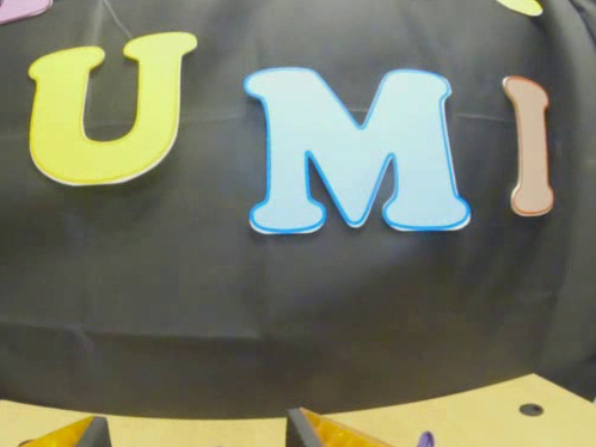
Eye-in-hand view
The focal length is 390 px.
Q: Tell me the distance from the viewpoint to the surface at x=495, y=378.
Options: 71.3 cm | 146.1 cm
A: 71.3 cm
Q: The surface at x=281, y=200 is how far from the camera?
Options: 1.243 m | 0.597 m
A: 0.597 m
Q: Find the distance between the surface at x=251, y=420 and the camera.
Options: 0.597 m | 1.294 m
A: 0.597 m
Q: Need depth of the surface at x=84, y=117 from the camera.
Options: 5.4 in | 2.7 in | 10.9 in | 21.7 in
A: 21.7 in
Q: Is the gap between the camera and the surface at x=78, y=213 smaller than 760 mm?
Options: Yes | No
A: Yes
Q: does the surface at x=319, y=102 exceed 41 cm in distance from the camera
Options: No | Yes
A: Yes
